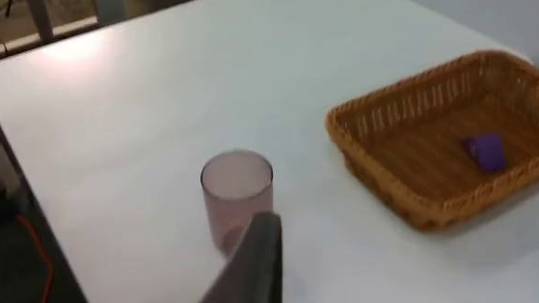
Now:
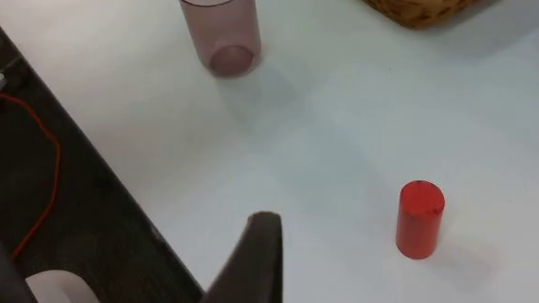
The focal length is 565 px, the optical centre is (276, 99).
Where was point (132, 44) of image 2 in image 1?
[149, 214]
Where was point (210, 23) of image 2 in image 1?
[228, 214]
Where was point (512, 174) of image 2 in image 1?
out of view
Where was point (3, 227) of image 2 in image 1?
out of view
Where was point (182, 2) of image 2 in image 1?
[206, 192]
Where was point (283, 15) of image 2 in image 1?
[297, 201]
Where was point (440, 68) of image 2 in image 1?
[446, 281]
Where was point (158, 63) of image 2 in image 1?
[171, 238]
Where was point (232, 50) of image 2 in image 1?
hidden
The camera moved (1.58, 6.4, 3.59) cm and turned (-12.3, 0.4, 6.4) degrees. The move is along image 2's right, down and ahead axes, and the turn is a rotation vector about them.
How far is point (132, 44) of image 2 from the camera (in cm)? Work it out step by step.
Match in image 1: (149, 214)
Lens distortion: small
Corrected for the turn = (149, 214) rotated by (12.3, -0.4, -6.4) degrees = (154, 105)
Disparity in y = 105 - 44 = 61 px
Pixels from centre = 105 - 99 = 6 px
Depth = (focal length * move down - pixels from centre * move ahead) / disparity = (565 * 6.4 - 6 * 3.59) / 61 = (3616 - 21.54) / 61 = 3594.46 / 61 = 58.9 cm
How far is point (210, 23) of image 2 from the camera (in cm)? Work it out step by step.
Match in image 1: (228, 214)
Lens distortion: small
Corrected for the turn = (228, 214) rotated by (12.3, -0.4, -6.4) degrees = (231, 96)
Disparity in y = 96 - 23 = 73 px
Pixels from centre = 96 - 99 = -3 px
Depth = (focal length * move down - pixels from centre * move ahead) / disparity = (565 * 6.4 - (-3) * 3.59) / 73 = (3616 - (-10.77)) / 73 = 3626.77 / 73 = 49.7 cm
